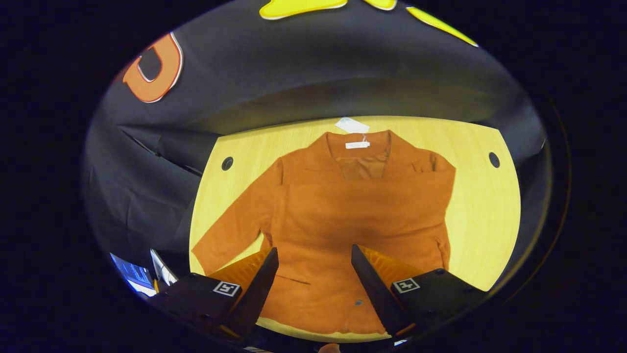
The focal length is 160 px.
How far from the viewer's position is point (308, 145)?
408 mm

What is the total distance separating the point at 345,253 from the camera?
0.273 m

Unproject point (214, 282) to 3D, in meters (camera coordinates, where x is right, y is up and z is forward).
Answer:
(-0.061, -0.071, 0.062)

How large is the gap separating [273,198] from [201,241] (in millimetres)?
329

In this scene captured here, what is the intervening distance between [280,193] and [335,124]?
25.8 cm

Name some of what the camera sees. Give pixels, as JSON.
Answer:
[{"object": "tabletop", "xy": [480, 206]}]

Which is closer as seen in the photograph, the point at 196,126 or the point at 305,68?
the point at 305,68

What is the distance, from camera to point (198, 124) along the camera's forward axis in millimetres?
347

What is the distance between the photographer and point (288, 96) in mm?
289

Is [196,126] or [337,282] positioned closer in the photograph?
[337,282]

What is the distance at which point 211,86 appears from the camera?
0.211 m

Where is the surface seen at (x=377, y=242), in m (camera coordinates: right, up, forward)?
(0.122, -0.138, 0.266)

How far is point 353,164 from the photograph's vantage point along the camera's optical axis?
0.349m

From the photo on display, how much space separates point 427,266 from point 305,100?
48.4cm

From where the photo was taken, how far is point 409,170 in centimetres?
29.5

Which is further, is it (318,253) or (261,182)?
(261,182)

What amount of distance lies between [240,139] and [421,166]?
0.558 meters

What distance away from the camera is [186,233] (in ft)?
2.383
